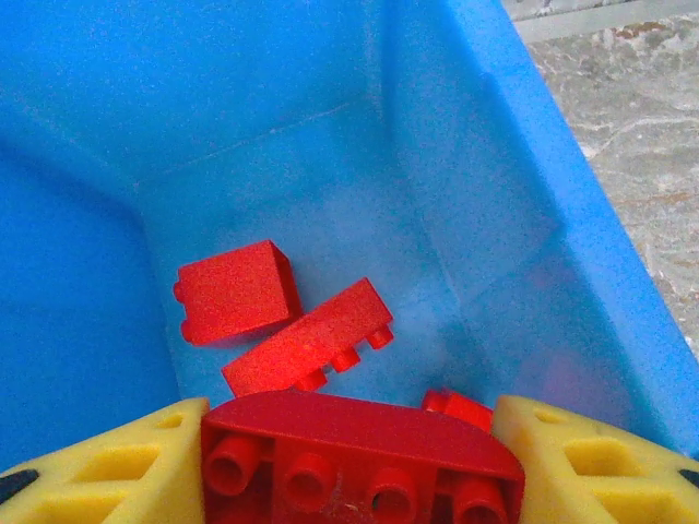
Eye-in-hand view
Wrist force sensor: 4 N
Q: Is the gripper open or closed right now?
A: It is closed on a red toy brick.
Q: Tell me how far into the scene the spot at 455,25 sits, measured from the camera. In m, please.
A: It's about 0.096 m away.
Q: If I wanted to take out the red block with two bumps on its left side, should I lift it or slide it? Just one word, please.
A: Lift
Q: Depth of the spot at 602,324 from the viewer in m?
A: Approximately 0.080 m.
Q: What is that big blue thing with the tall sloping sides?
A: A plastic bin
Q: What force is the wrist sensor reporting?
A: The wrist sensor reports a force of 4 N.
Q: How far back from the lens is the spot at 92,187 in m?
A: Looks like 0.175 m.
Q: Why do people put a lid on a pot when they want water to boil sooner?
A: The lid traps heat and steam, so the water warms up faster.
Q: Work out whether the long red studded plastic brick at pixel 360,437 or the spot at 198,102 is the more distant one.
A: Farther: the spot at 198,102
